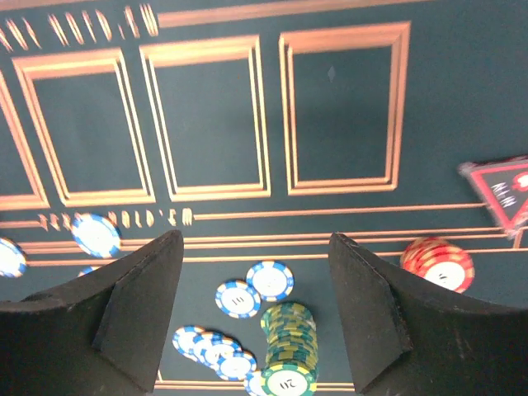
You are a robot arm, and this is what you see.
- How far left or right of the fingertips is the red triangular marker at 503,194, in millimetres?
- 171 mm to the right.
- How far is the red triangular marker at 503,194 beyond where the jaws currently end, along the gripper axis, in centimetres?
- 6.3 cm.
